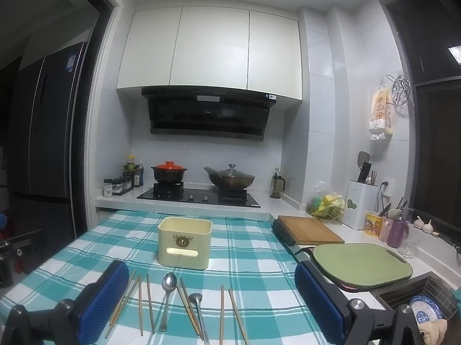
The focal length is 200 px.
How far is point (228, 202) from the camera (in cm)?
120.9
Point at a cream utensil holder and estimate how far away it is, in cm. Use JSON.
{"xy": [184, 238], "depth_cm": 57.2}
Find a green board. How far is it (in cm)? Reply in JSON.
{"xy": [360, 266], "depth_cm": 47.3}
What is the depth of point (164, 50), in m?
1.043
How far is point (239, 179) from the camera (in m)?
1.228
